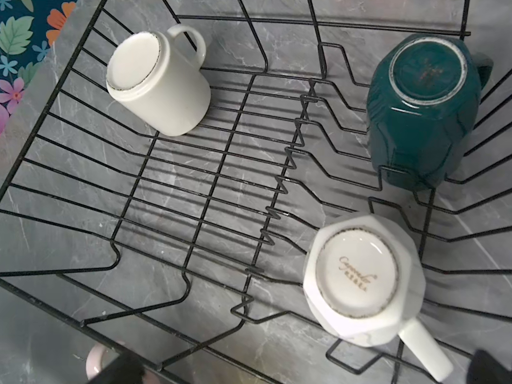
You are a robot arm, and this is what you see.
Viewed in portrait after a clockwise quarter-turn, does the dark green mug located at [418, 116] lie toward the bottom or top?
Options: bottom | top
Answer: bottom
Cropping in from just one edge, from which edge, top or bottom, would the dark green mug located at [418, 116] survive longer than the faceted white mug located at [363, 288]?
Options: top | bottom
Answer: bottom
A scanner reads this picture one horizontal line at a time, beginning with the bottom line. Which of the dark green mug located at [418, 116] or the faceted white mug located at [363, 288] does it reach first?
Options: the faceted white mug | the dark green mug
Answer: the faceted white mug
